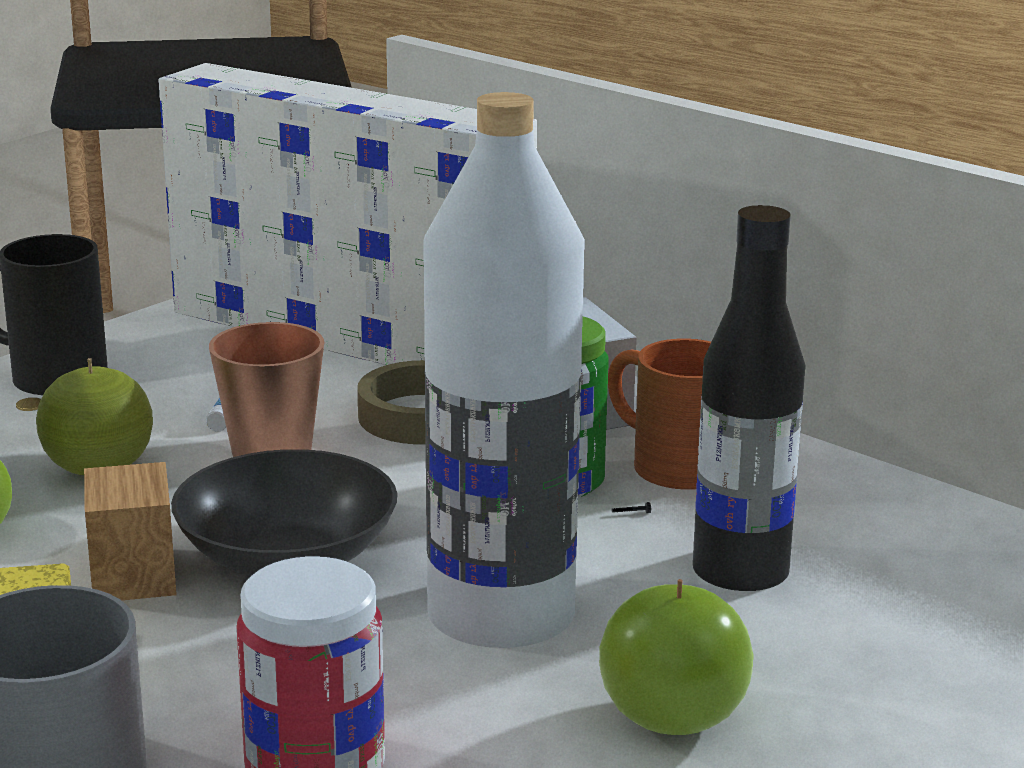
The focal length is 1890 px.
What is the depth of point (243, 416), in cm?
127.6
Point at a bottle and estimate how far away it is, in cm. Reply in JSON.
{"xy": [502, 391], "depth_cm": 102.3}
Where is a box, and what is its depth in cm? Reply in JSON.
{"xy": [306, 203], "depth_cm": 144.5}
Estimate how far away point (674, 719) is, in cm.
97.8
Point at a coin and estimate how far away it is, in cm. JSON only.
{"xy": [28, 404], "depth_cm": 138.4}
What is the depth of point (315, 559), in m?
0.96
